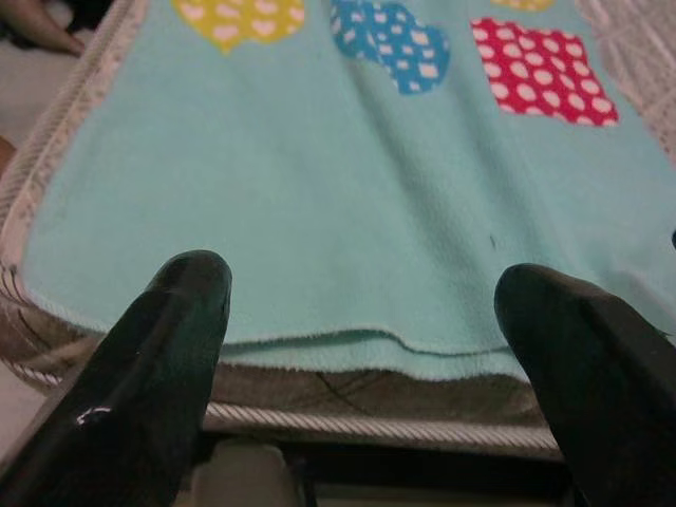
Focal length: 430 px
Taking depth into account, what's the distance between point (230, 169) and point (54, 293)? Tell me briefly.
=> The direct distance between point (230, 169) and point (54, 293) works out to 118 millimeters.
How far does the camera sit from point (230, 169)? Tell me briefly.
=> Relative to the camera, point (230, 169) sits at a depth of 268 millimeters.
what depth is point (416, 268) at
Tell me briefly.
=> Relative to the camera, point (416, 268) sits at a depth of 256 millimeters.
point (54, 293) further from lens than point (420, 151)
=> nope
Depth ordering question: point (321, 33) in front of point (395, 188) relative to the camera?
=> nope
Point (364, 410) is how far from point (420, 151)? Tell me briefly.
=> The direct distance between point (420, 151) and point (364, 410) works out to 184 millimeters.
